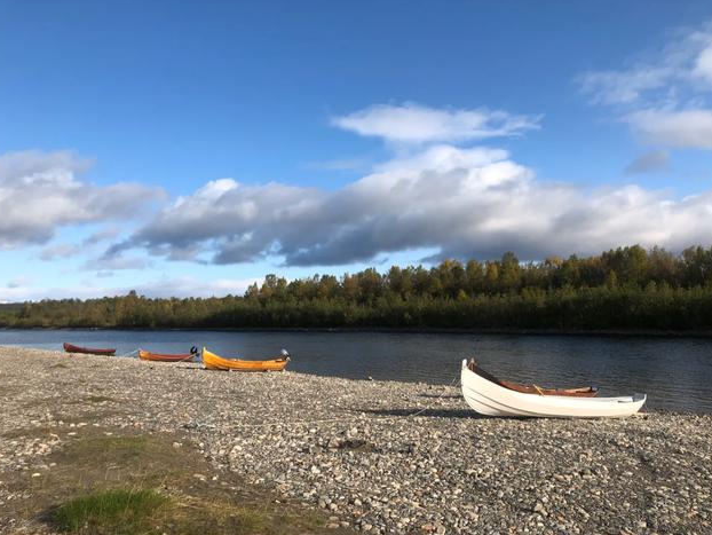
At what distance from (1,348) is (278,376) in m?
48.6

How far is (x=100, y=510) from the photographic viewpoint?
8.40 meters

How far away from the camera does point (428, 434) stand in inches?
638

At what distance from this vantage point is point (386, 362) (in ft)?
199

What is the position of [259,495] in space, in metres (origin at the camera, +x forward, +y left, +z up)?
(10.29, 1.70, -4.01)

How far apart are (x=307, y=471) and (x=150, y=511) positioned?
3944 millimetres

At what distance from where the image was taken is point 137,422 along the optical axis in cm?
1782

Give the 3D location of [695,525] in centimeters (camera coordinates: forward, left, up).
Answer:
(948, -547, -416)

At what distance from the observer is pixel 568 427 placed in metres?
18.7

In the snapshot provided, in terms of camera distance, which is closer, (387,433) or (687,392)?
(387,433)

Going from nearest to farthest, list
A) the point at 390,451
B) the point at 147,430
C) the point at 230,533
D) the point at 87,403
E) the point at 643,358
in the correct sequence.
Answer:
1. the point at 230,533
2. the point at 390,451
3. the point at 147,430
4. the point at 87,403
5. the point at 643,358

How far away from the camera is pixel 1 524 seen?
8.45 metres

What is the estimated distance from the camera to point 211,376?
38.1m

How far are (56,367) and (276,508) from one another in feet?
127

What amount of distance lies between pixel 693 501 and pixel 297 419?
38.6ft

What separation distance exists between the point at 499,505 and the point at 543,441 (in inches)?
244

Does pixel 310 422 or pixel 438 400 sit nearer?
pixel 310 422

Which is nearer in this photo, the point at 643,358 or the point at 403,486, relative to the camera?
the point at 403,486

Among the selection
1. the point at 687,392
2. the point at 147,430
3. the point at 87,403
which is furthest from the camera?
the point at 687,392

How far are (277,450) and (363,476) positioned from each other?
2.98m

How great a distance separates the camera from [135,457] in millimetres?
12522

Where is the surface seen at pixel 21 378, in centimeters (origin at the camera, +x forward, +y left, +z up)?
(3189, 1824, -607)

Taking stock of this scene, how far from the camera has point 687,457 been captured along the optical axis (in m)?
14.3
